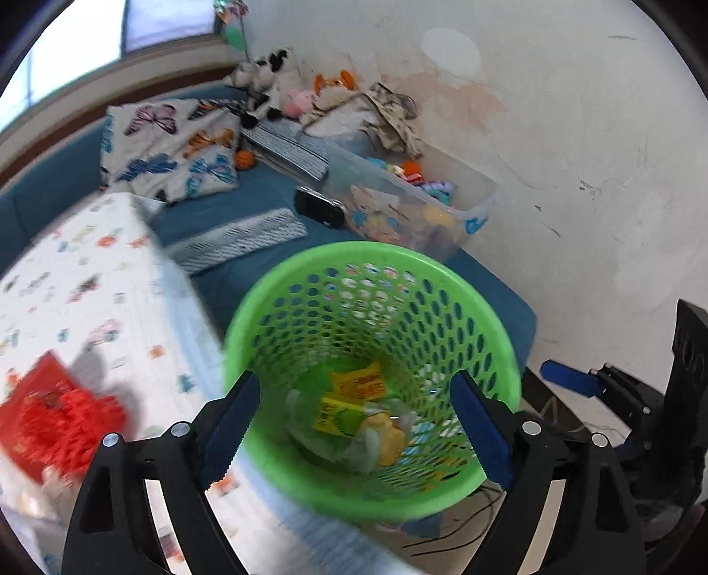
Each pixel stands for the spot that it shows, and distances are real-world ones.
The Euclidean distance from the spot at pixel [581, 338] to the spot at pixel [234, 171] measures 1360mm.
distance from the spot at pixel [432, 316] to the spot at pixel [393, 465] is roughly 203mm
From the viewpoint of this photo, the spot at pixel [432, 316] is 328mm away.
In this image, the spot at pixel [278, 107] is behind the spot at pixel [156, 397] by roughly 673mm.
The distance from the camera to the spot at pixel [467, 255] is 816mm.
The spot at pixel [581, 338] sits 651mm from the camera.
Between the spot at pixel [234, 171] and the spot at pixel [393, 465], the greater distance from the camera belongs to the spot at pixel [234, 171].
